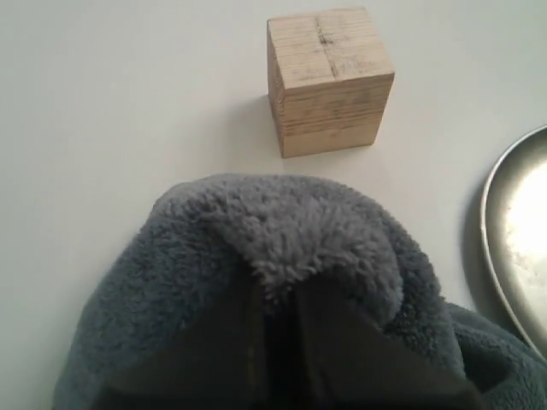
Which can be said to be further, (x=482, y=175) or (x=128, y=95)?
(x=128, y=95)

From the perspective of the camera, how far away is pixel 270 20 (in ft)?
1.083

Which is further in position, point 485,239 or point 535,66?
point 535,66

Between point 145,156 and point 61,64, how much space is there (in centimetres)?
15.7

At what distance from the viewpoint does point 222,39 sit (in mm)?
445

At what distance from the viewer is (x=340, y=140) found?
34.6 cm

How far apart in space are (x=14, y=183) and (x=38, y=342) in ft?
0.454

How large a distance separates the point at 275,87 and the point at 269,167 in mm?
65

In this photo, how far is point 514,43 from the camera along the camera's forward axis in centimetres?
43.2

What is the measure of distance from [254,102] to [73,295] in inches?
8.64

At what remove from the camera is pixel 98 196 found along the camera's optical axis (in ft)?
1.114

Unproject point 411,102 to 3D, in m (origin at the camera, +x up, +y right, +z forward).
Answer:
(0.077, 0.128, 0.389)

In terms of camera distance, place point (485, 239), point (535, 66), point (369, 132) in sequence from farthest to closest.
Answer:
point (535, 66)
point (369, 132)
point (485, 239)

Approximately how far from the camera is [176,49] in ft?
1.436

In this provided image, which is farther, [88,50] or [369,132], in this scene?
[88,50]

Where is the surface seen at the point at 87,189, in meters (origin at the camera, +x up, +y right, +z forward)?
(-0.002, -0.149, 0.343)

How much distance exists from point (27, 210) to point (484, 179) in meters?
0.363

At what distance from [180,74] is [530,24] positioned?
0.370 m

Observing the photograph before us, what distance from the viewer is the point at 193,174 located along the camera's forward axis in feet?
1.143

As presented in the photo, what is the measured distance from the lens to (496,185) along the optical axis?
0.320 meters

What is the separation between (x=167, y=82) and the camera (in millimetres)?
411

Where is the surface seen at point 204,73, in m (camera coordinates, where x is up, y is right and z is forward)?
(0.112, -0.066, 0.417)

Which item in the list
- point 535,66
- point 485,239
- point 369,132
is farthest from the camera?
point 535,66
